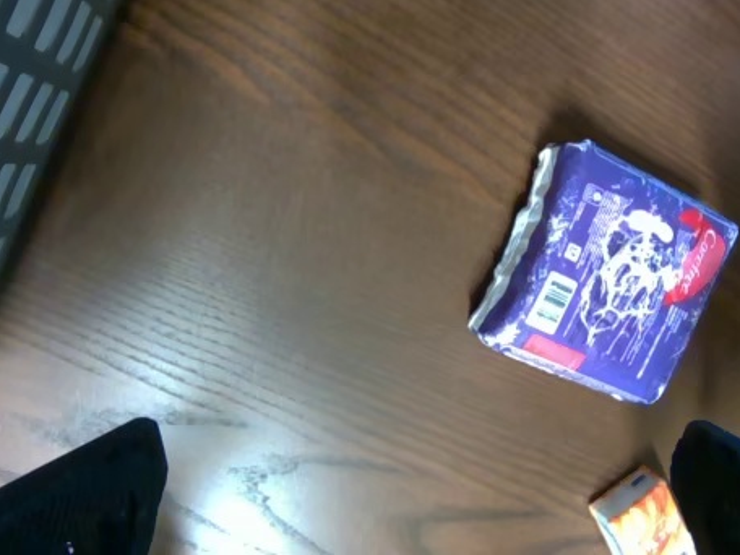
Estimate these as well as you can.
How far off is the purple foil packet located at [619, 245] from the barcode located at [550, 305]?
5 centimeters

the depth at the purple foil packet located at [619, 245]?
30 centimeters

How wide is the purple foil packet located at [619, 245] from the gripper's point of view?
12 centimeters

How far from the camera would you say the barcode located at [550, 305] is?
30 centimeters

